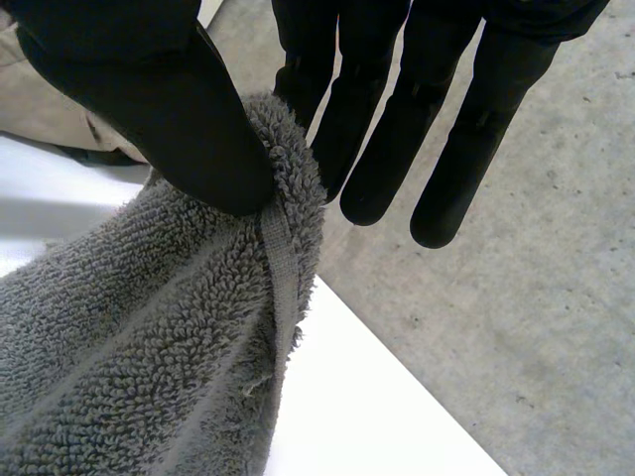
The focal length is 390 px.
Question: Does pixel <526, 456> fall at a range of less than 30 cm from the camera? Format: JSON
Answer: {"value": false}

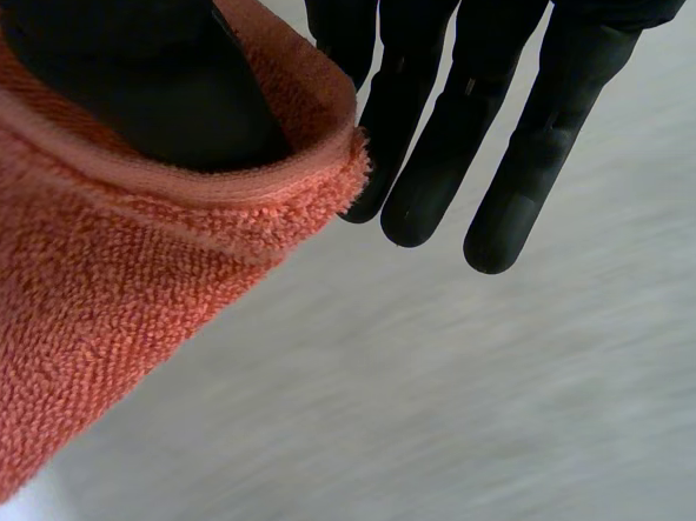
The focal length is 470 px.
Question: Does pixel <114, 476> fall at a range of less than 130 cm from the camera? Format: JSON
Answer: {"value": true}

